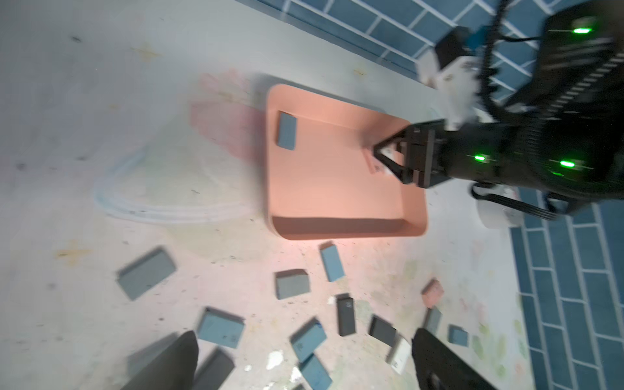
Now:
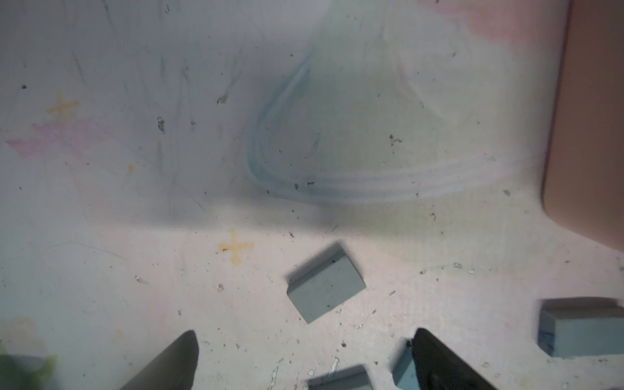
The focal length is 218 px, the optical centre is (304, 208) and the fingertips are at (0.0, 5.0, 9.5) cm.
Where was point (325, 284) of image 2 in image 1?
[147, 271]
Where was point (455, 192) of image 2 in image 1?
[228, 219]
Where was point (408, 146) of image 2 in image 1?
[202, 195]
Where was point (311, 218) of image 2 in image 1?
[142, 232]
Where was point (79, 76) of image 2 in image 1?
out of view
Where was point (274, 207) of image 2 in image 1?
[114, 224]
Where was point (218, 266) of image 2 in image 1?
[54, 268]
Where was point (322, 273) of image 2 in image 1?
[145, 263]
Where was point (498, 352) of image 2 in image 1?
[258, 306]
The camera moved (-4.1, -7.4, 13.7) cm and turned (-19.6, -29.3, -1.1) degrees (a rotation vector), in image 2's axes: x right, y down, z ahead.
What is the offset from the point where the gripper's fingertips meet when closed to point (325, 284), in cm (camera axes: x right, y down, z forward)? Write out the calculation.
Match in image 1: (147, 271)
Lens distortion: small
Without the rotation = (147, 271) rotated by (19.6, 29.3, 1.1) degrees = (282, 188)
Shift in y = 188 − 284 = -96 px
Pixels from centre = 188 − 208 = -20 px
Depth = (focal length × move down − pixels from centre × move ahead) ÷ shift = (218 × (-7.4) − (-20) × 13.7) ÷ (-96) = (-1613.2 − (-274)) ÷ (-96) = -1339.2 ÷ (-96) = 14.0 cm
Right of the camera ≈ 1.3 cm
Down from the camera ≈ 4.5 cm
Offset = (right, down, depth) − fingertips = (1.3, 4.5, 14.0) − (0.0, 5.0, 9.5) = (1.3, -0.5, 4.5) cm
Between the fingers? no
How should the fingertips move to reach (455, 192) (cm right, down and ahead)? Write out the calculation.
Match in image 1: (228, 219)
Lens distortion: small
Without the rotation = (228, 219) rotated by (19.6, 29.3, 1.1) degrees = (344, 142)
Shift in x = 344 − 455 = -111 px
Pixels from centre = 344 − 304 = 40 px
Depth = (focal length × move right − pixels from centre × move ahead) ÷ shift = (218 × (-4.1) − 40 × 13.7) ÷ (-111) = (-893.8 − 548) ÷ (-111) = -1441.8 ÷ (-111) = 13.0 cm
Right of the camera = (x − centre x) × depth ÷ focal length = (455 − 304) × 13.0 ÷ 218 = 9.0 cm
Down from the camera = (y − centre y) × depth ÷ focal length = (192 − 208) × 13.0 ÷ 218 = -1.0 cm
Offset = (right, down, depth) − fingertips = (9.0, -1.0, 13.0) − (0.0, 5.0, 9.5) = (9.0, -6.0, 3.5) cm
Between the fingers? no
